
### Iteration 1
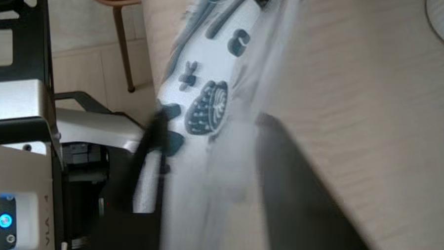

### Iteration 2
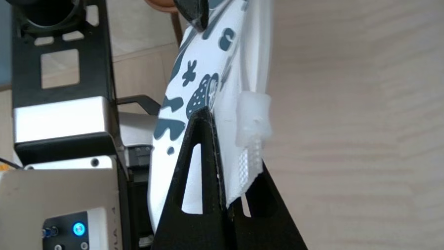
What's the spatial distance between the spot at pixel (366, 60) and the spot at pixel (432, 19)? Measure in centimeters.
6.0 cm

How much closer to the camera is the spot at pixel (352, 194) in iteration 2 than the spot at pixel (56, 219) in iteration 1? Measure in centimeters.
15.7 cm

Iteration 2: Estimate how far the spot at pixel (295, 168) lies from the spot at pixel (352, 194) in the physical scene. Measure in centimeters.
4.4 cm

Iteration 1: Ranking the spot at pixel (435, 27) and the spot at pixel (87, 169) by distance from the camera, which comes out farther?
the spot at pixel (87, 169)

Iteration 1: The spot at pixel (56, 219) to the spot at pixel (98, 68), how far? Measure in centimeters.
79.1 cm

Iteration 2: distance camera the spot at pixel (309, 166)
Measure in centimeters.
25.5 cm

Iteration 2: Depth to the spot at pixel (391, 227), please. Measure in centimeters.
24.1 cm

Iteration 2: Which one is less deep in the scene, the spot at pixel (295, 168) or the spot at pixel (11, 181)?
the spot at pixel (11, 181)

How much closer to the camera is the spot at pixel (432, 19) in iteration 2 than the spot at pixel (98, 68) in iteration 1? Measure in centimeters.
82.2 cm

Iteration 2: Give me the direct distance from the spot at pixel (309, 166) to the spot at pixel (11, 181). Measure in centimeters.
22.1 cm

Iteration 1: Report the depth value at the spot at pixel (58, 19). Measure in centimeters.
112.9 cm

